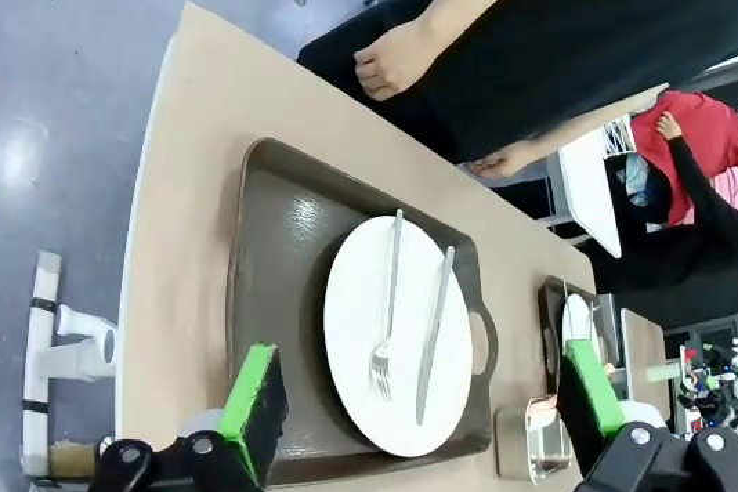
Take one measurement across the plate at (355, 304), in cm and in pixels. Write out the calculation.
Actual size: about 25.3 cm
Edge pixels: (381, 217), (413, 456)
Size in pixels = sqrt((413 - 381)^2 + (456 - 217)^2) = 241 px
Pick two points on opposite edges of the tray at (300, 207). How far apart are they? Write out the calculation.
Actual size: about 29.2 cm
Edge pixels: (344, 175), (376, 473)
Size in pixels = sqrt((376 - 344)^2 + (473 - 175)^2) = 300 px
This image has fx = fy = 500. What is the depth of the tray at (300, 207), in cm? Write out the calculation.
Depth = focal length * actual size / size in pixels = 500 * 29.2 / 300 = 48.7 cm
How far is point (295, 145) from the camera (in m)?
0.49
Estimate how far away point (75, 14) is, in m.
1.08
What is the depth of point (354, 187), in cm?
50.7
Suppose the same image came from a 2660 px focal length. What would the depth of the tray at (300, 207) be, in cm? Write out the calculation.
Depth = focal length * actual size / size in pixels = 2660 * 29.2 / 300 = 258.9 cm
